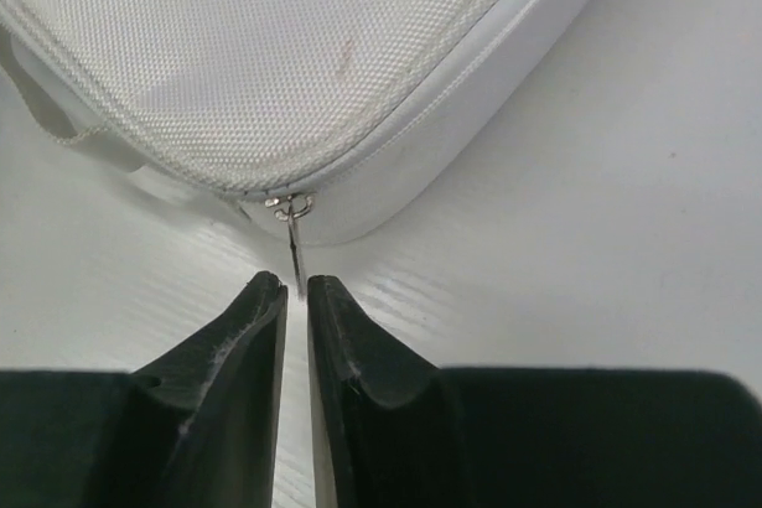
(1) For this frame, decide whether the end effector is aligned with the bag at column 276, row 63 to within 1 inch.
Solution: No
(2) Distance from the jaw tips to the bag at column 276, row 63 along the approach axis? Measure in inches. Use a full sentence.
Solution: Along the tool axis, the bag at column 276, row 63 sits beyond the tool tip by 1.5 inches.
